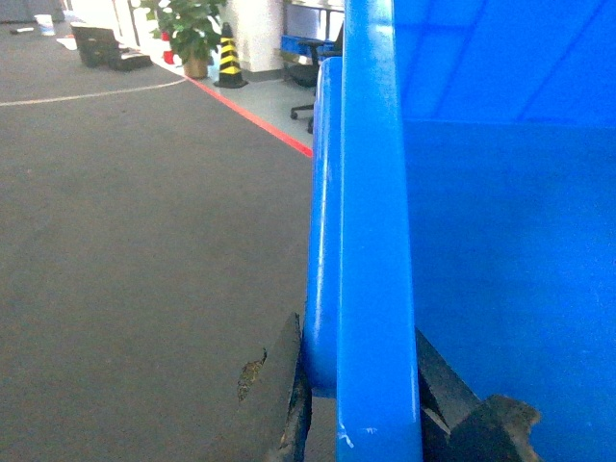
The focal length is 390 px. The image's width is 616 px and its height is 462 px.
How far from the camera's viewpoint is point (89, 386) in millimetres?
372

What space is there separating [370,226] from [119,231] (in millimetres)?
618

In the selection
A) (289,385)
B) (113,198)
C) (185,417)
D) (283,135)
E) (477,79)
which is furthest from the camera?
(283,135)

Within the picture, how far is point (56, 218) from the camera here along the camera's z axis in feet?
2.082

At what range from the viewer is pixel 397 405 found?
0.067 metres

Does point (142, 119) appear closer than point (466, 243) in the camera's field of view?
No

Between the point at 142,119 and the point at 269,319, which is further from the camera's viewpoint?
the point at 142,119

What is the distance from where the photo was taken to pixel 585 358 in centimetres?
23.1

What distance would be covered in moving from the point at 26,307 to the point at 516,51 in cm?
55.3

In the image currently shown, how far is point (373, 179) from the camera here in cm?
8.7

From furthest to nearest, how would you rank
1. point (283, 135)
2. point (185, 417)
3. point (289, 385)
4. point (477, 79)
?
point (283, 135), point (185, 417), point (477, 79), point (289, 385)

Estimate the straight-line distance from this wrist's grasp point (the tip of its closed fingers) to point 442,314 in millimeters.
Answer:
158

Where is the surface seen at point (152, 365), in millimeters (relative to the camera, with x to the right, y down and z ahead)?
(-169, 127, 395)

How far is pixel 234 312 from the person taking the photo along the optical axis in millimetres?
468

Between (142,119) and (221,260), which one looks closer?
(221,260)

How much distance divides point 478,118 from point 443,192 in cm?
6.5

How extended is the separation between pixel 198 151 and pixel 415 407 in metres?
0.872

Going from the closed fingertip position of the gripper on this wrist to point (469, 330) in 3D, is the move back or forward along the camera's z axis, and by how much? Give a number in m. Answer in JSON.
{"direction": "forward", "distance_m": 0.137}

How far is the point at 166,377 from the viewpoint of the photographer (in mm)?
383

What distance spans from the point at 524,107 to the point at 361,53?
21.9 cm

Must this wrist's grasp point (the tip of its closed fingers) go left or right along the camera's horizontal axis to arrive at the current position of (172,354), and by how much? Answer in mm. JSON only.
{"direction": "left", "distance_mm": 162}

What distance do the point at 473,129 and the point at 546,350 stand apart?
0.539 ft

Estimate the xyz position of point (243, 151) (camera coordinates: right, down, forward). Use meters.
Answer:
(-0.167, -0.197, 0.870)

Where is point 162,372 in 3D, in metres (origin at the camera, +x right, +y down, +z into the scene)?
(-0.156, 0.132, 0.388)

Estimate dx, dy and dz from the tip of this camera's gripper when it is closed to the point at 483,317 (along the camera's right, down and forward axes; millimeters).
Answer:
(93, 25, 142)

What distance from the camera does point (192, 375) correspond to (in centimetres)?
38.7

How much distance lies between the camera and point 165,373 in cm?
38.7
